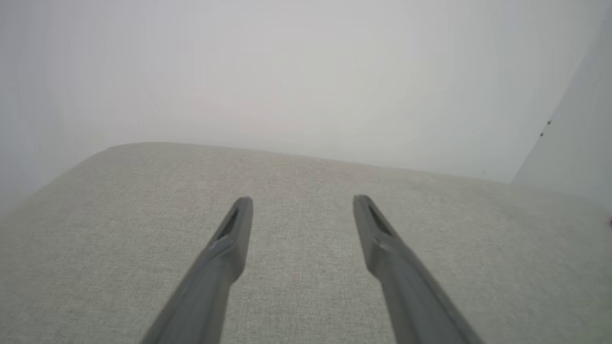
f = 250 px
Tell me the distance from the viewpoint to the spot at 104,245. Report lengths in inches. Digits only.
10.1

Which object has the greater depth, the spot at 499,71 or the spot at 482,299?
spot at 499,71

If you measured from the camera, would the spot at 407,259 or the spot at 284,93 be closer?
spot at 407,259

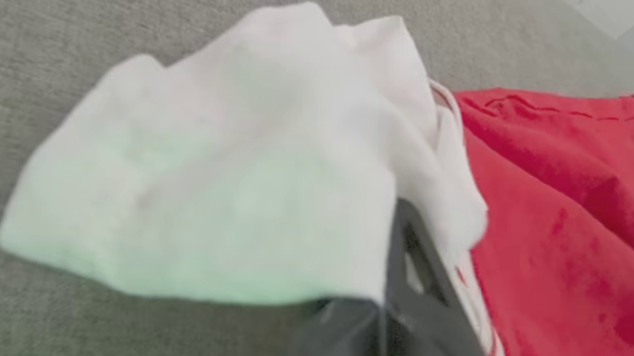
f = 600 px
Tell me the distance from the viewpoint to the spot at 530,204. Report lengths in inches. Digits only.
8.9

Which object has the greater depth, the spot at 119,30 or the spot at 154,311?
spot at 119,30

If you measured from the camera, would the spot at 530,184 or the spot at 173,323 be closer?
spot at 173,323

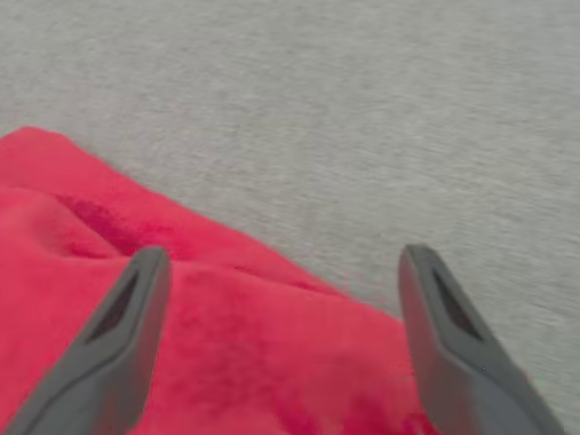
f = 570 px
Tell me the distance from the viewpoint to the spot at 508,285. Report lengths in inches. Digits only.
8.0

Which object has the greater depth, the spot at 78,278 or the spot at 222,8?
spot at 222,8

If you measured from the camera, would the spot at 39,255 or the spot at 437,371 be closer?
spot at 437,371

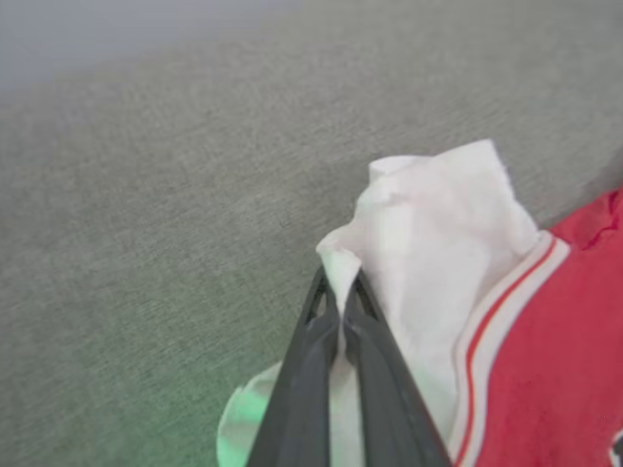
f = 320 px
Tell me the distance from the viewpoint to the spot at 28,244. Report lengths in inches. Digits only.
5.3

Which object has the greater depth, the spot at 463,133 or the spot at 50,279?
spot at 463,133

